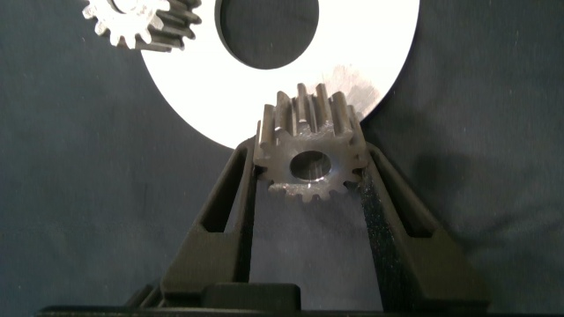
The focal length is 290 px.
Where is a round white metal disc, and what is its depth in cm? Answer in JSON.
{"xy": [218, 92], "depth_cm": 14.9}
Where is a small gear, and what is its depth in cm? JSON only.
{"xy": [145, 23], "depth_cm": 11.2}
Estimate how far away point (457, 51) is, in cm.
13.7
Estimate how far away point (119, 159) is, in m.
0.181
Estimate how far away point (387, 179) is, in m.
0.099
